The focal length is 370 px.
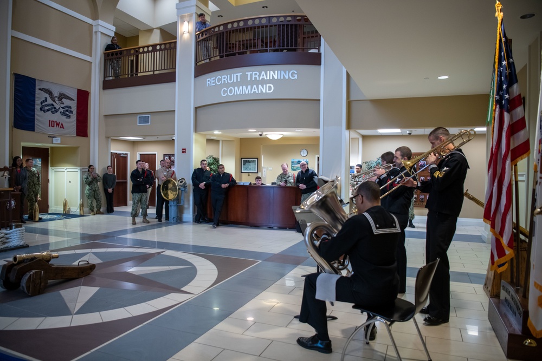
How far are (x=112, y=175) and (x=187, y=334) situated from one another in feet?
34.8

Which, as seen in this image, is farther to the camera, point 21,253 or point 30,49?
point 30,49

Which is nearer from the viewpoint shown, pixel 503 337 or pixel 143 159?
pixel 503 337

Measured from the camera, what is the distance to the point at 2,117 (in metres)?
9.93

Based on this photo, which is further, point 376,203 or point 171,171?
point 171,171

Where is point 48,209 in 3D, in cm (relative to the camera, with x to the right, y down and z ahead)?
(-756, 98, 1259)

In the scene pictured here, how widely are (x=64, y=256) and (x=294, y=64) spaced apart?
6833mm

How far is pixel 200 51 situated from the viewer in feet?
36.4

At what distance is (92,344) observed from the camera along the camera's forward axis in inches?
122

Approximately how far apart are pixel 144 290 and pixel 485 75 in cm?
676

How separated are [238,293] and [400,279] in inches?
76.3

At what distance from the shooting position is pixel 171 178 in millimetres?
10531

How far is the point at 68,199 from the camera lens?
12.5 meters

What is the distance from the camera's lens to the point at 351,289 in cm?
269

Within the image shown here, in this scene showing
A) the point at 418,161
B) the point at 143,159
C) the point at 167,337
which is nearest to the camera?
the point at 167,337

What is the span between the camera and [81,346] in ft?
10.1

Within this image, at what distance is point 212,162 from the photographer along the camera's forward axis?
1240cm

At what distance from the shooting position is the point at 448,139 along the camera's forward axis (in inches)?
148

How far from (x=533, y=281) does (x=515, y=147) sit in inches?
44.9

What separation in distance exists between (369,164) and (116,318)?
8876mm

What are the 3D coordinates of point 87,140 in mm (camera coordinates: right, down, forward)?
(-6149, -1326, 12422)

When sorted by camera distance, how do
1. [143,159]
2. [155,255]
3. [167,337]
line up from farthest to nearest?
[143,159] → [155,255] → [167,337]

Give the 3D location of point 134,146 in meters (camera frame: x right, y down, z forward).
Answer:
(-5.69, -1.42, 15.41)
